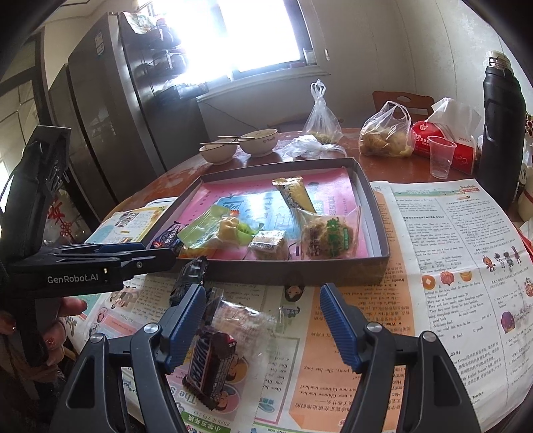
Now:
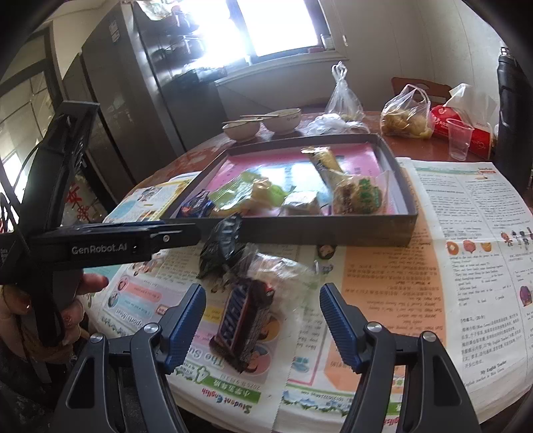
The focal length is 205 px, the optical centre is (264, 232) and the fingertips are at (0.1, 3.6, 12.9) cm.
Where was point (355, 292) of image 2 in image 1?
[322, 336]
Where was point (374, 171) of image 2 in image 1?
[349, 201]
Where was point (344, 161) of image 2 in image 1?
[318, 189]
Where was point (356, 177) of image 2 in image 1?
[325, 216]
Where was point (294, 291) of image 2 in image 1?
[258, 339]
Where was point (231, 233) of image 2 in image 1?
[197, 277]
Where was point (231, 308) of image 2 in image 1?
[197, 356]
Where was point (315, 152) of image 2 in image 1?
[286, 184]
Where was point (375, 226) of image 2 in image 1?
[343, 269]
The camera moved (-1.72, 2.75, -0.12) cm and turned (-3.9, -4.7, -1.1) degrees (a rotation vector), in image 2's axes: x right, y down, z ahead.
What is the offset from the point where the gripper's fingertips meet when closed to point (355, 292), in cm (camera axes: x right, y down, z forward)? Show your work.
Same point in image 1: (322, 336)
Lens distortion: too large to triangulate
Depth ≈ 15.4 cm
Right of the camera ≈ 7.6 cm
Down from the camera ≈ 5.0 cm
Offset = (right, down, depth) − fingertips = (7.6, 5.0, 15.4) − (0.1, 3.6, 12.9) = (7.5, 1.4, 2.5) cm
If I closed now, would that point be between the fingertips? no
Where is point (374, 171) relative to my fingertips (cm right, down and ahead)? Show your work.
Same point in image 1: (349, 201)
Lens distortion: too large to triangulate
Depth ≈ 25.1 cm
Right of the camera ≈ 15.7 cm
Down from the camera ≈ -8.7 cm
Offset = (right, down, depth) − fingertips = (15.7, -8.7, 25.1) − (0.1, 3.6, 12.9) = (15.6, -12.3, 12.2) cm
If I closed now, would that point be between the fingertips? no
